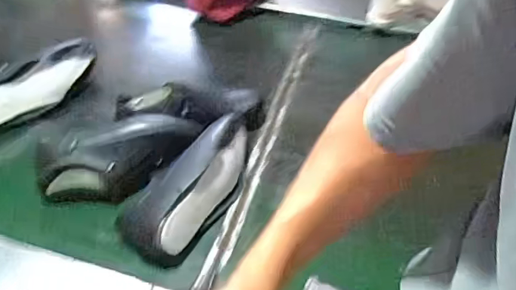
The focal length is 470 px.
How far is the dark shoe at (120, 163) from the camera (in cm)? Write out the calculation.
Opposite edges: (36, 167), (201, 131)
Physical size parallel to the image plane: about 28.0 cm
Size in the image = sqrt((201 - 36)^2 + (167 - 131)^2) = 169 px
Depth = focal length * physical size / size in the image = 470 * 28.0 / 169 = 77.9 cm
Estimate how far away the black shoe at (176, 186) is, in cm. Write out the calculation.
Opposite edges: (242, 116), (129, 245)
Physical size parallel to the image plane: about 26.9 cm
Size in the image = sqrt((242 - 129)^2 + (245 - 116)^2) = 171 px
Depth = focal length * physical size / size in the image = 470 * 26.9 / 171 = 73.9 cm
